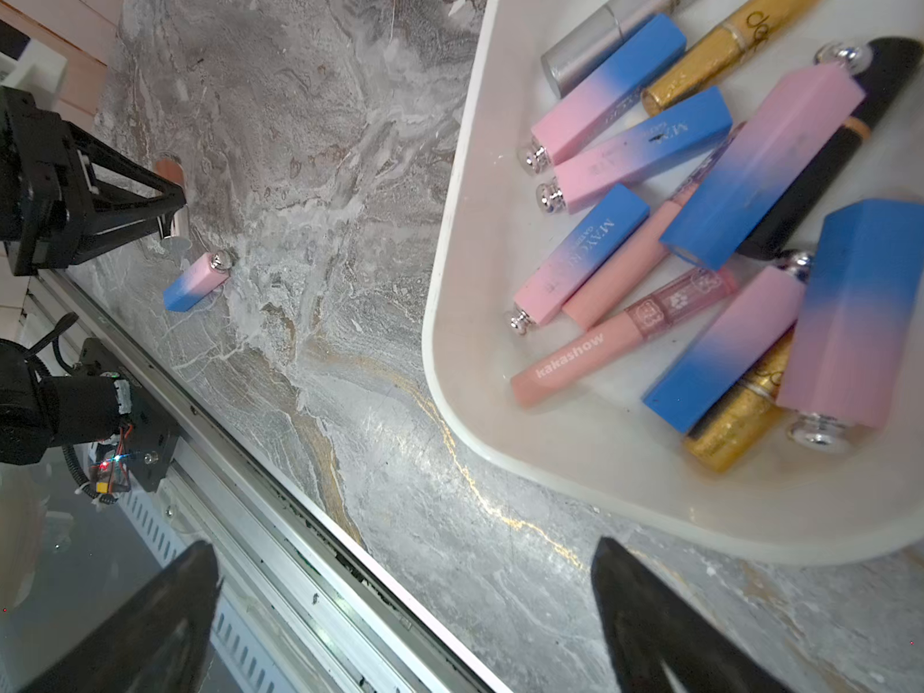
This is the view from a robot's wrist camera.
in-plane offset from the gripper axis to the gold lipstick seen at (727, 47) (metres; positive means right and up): [0.14, 0.12]
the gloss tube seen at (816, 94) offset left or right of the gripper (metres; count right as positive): 0.15
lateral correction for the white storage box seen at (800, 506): right
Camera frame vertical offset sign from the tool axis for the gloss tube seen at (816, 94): up
